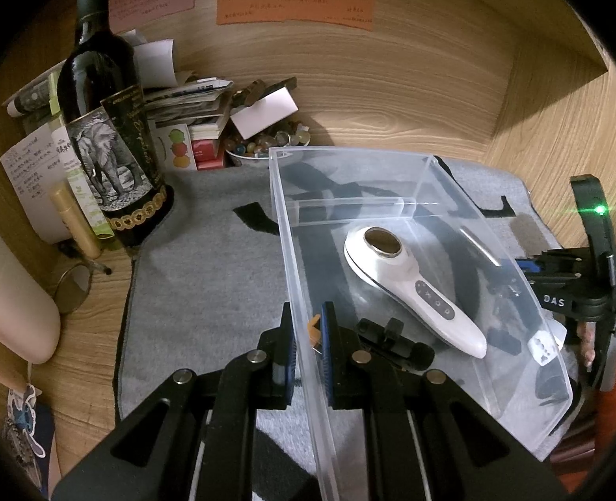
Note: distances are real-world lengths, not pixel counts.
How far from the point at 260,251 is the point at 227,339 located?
8.4cm

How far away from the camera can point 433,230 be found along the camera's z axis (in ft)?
0.727

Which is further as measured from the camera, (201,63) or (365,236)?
(201,63)

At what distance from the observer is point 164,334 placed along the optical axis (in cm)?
15.6

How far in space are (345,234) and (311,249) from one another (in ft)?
0.129

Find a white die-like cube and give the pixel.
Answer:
(544, 346)

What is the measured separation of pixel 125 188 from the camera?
0.482ft

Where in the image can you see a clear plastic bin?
[349,159]

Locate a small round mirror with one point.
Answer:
[71,288]

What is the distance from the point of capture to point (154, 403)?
0.165 feet

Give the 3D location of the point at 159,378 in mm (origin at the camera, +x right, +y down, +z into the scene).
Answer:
(-107, 93, 133)

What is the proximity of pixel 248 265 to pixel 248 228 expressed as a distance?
43 millimetres

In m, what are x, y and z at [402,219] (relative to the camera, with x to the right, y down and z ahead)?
(0.105, -0.034, 0.255)

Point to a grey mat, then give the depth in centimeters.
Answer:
[207,270], 19.5 centimeters

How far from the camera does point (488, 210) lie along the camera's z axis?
0.945 ft

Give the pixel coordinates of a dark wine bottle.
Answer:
(112, 143)

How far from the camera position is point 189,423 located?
5.0cm

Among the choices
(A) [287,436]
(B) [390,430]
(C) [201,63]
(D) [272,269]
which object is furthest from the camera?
(C) [201,63]

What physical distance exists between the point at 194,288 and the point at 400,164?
220mm

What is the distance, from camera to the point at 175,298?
0.580ft

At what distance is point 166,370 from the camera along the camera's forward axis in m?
0.138

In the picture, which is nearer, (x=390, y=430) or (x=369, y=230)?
(x=390, y=430)
